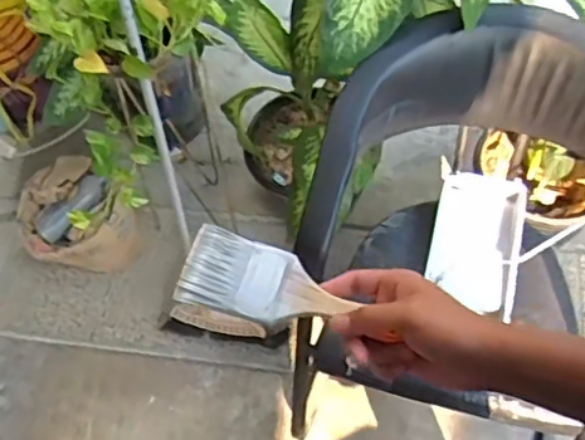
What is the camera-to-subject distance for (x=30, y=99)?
206.4cm

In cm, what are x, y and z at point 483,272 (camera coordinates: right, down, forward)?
(36.0, 9.8, 133.0)

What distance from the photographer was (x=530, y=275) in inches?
48.55

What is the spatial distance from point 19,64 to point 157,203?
0.546 meters

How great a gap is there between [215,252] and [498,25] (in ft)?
2.820

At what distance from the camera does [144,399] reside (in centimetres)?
172.0

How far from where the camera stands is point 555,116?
1.276 meters

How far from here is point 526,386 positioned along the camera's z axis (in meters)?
0.533

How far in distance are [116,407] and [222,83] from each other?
3.693 feet

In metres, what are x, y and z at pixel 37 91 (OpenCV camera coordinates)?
(-0.741, -0.374, 2.047)

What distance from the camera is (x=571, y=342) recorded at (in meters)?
0.517

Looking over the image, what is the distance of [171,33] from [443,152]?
1.089 metres

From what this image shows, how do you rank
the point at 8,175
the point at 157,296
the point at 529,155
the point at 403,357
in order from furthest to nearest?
the point at 8,175, the point at 157,296, the point at 529,155, the point at 403,357

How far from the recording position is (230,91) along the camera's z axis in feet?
7.805

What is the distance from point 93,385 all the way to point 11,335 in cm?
27.7

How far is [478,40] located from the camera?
4.103 feet

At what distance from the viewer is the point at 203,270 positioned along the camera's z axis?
1.892 feet

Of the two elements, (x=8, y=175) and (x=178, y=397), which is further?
(x=8, y=175)

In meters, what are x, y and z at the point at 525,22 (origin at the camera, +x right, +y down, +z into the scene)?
(0.407, -0.347, 1.232)

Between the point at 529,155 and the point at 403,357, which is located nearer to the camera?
the point at 403,357

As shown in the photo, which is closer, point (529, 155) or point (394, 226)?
point (394, 226)

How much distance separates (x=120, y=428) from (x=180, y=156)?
801 millimetres

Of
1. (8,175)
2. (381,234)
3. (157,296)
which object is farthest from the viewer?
(8,175)
